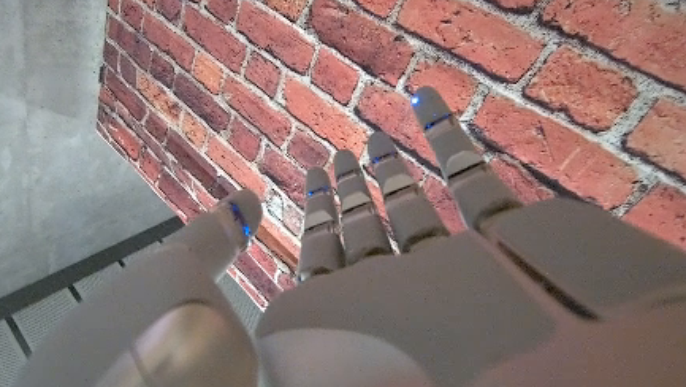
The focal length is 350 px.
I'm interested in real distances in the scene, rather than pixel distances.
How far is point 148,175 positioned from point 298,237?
530 millimetres

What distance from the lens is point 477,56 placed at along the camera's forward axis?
468mm

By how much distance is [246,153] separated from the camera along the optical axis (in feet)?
2.348

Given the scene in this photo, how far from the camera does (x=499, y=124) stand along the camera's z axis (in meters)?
0.479

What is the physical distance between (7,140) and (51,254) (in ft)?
1.809

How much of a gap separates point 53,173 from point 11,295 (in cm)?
55.6

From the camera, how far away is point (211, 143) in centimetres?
76.3

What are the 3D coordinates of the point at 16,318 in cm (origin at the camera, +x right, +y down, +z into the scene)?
(-122.4, 43.0, 121.4)

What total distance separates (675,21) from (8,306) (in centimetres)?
186.3

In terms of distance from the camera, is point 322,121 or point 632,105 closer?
point 632,105

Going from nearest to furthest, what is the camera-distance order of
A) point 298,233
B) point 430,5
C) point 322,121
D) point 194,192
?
point 430,5
point 322,121
point 298,233
point 194,192

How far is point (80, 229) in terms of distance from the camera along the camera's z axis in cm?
127.8

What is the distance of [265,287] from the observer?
80.9cm

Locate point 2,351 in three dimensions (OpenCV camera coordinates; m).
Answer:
(-1.208, 0.514, 1.150)

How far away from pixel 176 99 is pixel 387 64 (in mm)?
529

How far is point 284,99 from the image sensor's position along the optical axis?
630 mm

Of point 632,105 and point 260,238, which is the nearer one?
point 632,105

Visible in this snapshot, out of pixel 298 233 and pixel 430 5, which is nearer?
pixel 430 5

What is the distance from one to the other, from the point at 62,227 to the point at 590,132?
5.059ft

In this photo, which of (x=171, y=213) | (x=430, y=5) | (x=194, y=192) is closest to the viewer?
(x=430, y=5)

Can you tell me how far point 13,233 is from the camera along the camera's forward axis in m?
1.069

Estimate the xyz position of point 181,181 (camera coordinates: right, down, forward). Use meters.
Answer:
(-0.420, -0.028, 0.865)

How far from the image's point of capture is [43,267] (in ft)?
4.123
